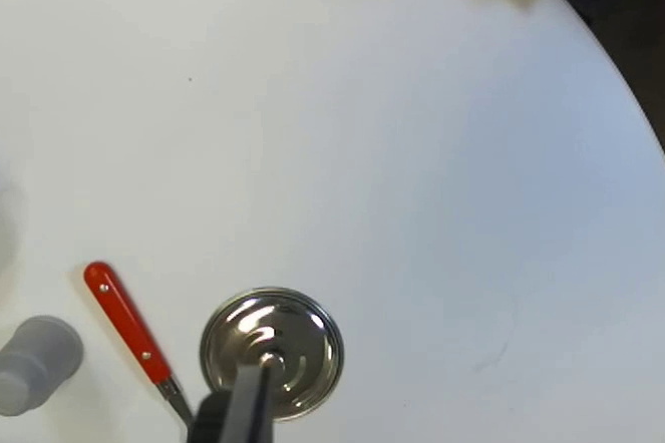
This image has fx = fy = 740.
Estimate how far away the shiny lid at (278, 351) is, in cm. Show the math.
Physical span ≈ 9.1 cm
Endpoints: (210, 319), (337, 379)
Span in pixels = √((337 - 210)² + (379 - 319)²) = 140 px
Depth = focal length · physical span / span in pixels = 740 · 9.1 / 140 = 48.1 cm
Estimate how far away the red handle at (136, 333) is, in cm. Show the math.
Physical span ≈ 8.8 cm
Endpoints: (91, 264), (167, 379)
Span in pixels = √((167 - 91)² + (379 - 264)²) = 138 px
Depth = focal length · physical span / span in pixels = 740 · 8.8 / 138 = 47.2 cm
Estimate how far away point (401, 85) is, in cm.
43.7
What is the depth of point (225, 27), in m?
0.427
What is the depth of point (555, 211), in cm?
46.0
